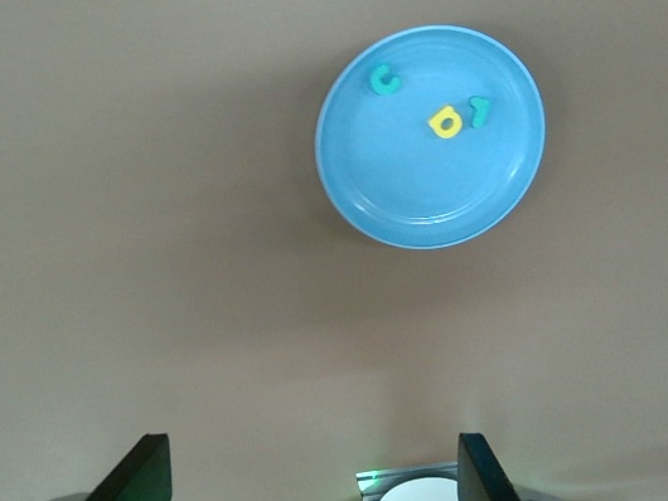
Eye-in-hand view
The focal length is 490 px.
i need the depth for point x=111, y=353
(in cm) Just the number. 56.1
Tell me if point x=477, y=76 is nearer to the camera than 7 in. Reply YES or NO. NO
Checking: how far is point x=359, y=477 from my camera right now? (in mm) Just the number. 669
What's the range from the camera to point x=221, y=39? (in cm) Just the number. 40.3
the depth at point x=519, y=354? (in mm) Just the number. 561
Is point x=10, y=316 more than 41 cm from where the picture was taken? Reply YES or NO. YES
